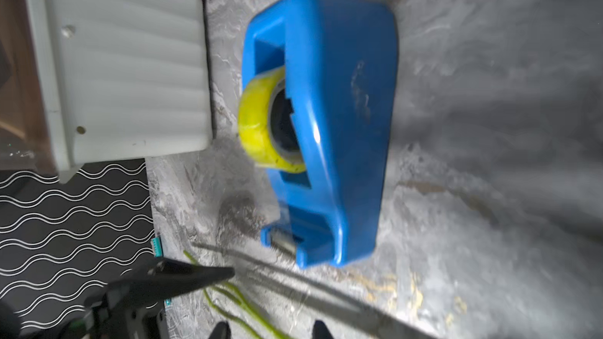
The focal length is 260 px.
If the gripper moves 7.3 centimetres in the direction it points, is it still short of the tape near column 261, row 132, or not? No
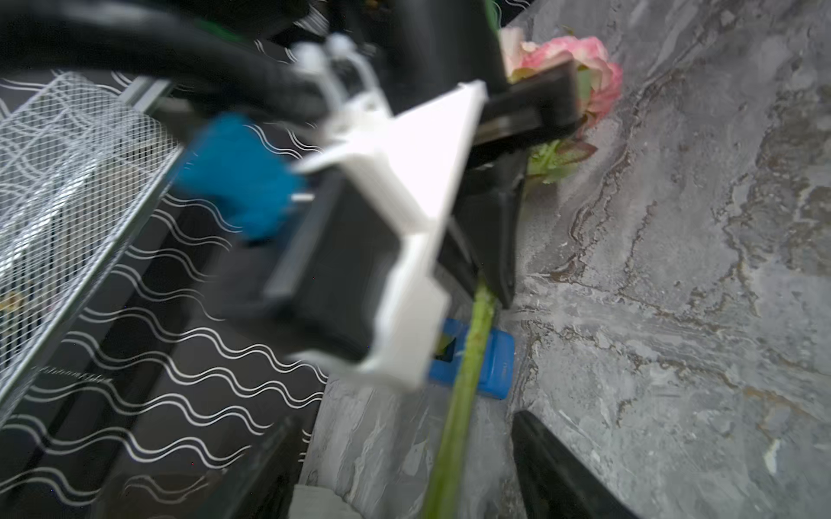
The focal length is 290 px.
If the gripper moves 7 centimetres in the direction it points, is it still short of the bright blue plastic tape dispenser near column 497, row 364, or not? Yes
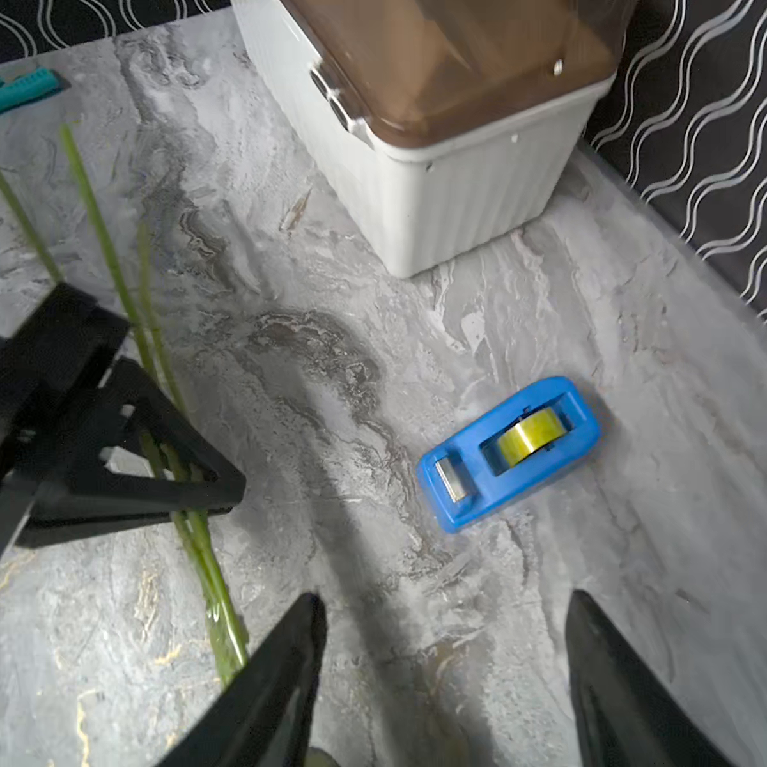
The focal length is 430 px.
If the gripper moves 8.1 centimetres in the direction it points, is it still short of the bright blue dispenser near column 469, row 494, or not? Yes
